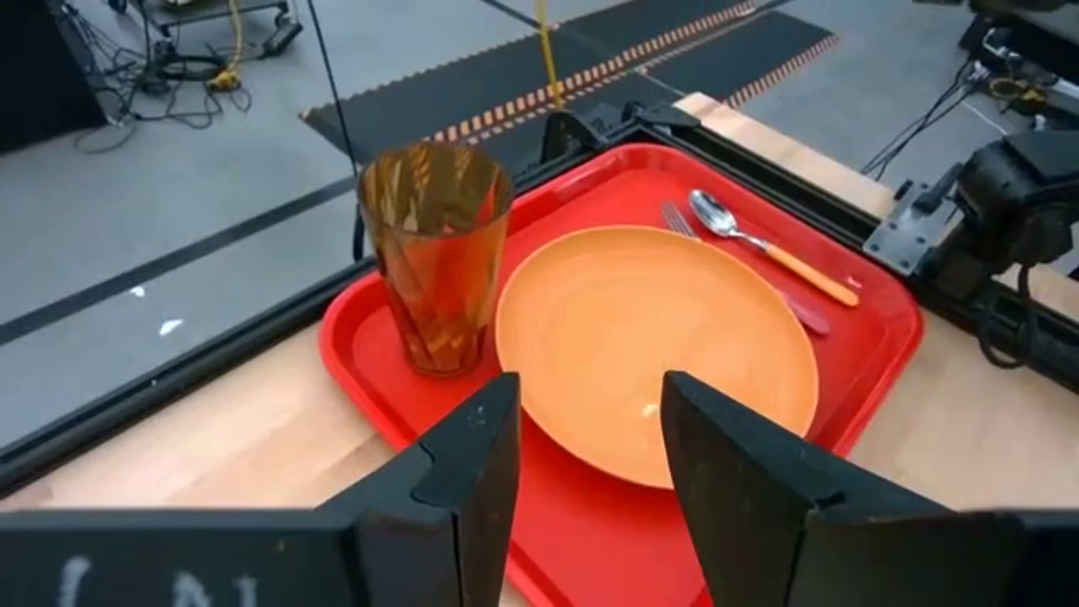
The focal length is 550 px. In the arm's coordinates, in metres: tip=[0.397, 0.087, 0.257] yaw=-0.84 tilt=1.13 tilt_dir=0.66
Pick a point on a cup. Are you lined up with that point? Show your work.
Cup: at (435, 253)
Going straight down, the gripper lands: below the image
Error right in the image ≈ -0.057 m
Error up in the image ≈ 0.172 m
Image right, in the arm's axes = (cos(yaw), sin(yaw)) = (cos(-0.84), sin(-0.84)) = (0.667, -0.745)
Image up, in the arm's axes = (-sin(yaw), cos(yaw)) = (0.745, 0.667)
Move = error right * image right + error up * image up = -0.057 * (0.667, -0.745) + 0.172 * (0.745, 0.667) = (0.090, 0.157) m
New position = tip + move = (0.397, 0.087) + (0.090, 0.157) = (0.487, 0.244) m
Length of the move = sqrt(0.090^2 + 0.157^2) = 0.181 m
Lined up (within 0.02 m)? 0.181 >= 0.02, so no
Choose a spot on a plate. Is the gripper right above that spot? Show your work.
Plate: at (649, 344)
Going straight down, the gripper lands: below the image
Error right in the image ≈ 0.109 m
Error up in the image ≈ 0.230 m
Image right, in the arm's axes = (cos(yaw), sin(yaw)) = (cos(-0.84), sin(-0.84)) = (0.667, -0.745)
Image up, in the arm's axes = (-sin(yaw), cos(yaw)) = (0.745, 0.667)
Move = error right * image right + error up * image up = 0.109 * (0.667, -0.745) + 0.230 * (0.745, 0.667) = (0.244, 0.072) m
New position = tip + move = (0.397, 0.087) + (0.244, 0.072) = (0.641, 0.159) m
Length of the move = sqrt(0.244^2 + 0.072^2) = 0.254 m
Lined up (within 0.02 m)? 0.254 >= 0.02, so no
